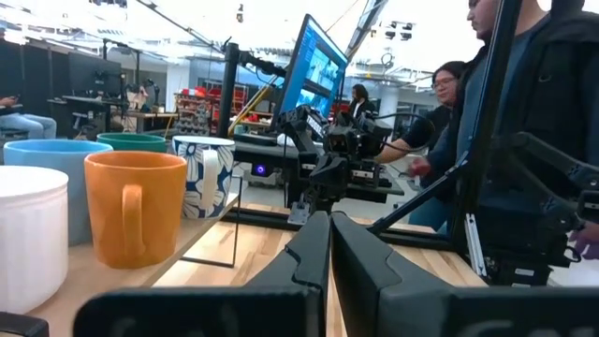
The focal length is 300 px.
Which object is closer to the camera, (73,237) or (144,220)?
(144,220)

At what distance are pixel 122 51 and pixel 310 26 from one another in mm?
4208

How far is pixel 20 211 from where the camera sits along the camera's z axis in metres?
0.18

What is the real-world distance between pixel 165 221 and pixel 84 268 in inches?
3.01

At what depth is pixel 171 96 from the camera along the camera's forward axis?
429.2cm

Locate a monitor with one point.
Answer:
(314,65)

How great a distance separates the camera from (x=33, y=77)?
3.19 metres

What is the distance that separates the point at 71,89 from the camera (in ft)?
11.50

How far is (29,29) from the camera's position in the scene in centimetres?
397.2

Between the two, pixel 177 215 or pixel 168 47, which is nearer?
pixel 177 215

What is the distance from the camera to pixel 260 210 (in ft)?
2.32

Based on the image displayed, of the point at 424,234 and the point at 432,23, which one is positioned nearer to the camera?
the point at 424,234

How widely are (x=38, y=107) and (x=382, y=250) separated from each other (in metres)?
4.33

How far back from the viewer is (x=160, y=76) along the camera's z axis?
4303mm

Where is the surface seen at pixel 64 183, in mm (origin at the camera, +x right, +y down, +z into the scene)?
(-168, 9, 211)

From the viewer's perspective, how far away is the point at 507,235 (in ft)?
2.54

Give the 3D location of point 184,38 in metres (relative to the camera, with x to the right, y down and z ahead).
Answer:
(-1.638, -1.848, 4.203)

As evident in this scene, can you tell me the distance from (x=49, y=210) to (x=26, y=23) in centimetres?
543.4
